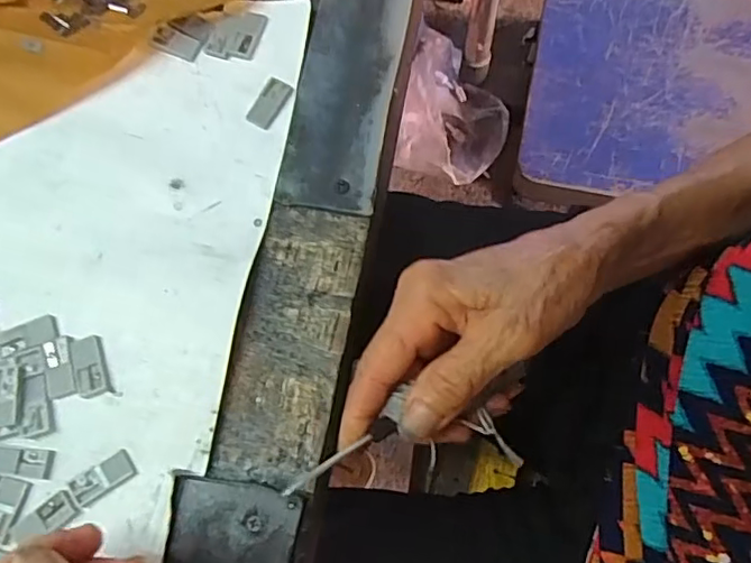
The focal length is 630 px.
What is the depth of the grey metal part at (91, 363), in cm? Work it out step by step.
Edges: (83, 338), (95, 396)
Real size: about 2.8 cm
Apparent size = sqrt((95 - 83)^2 + (396 - 338)^2) = 59 px
Depth = focal length * real size / apparent size = 630 * 2.8 / 59 = 29.9 cm
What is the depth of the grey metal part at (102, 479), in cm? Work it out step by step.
Edges: (72, 498), (132, 459)
Real size: about 3.2 cm
Apparent size = sqrt((132 - 72)^2 + (498 - 459)^2) = 72 px
Depth = focal length * real size / apparent size = 630 * 3.2 / 72 = 28.0 cm
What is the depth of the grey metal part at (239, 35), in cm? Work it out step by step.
Edges: (204, 52), (266, 17)
Real size: about 4.0 cm
Apparent size = sqrt((266 - 204)^2 + (52 - 17)^2) = 71 px
Depth = focal length * real size / apparent size = 630 * 4.0 / 71 = 35.5 cm
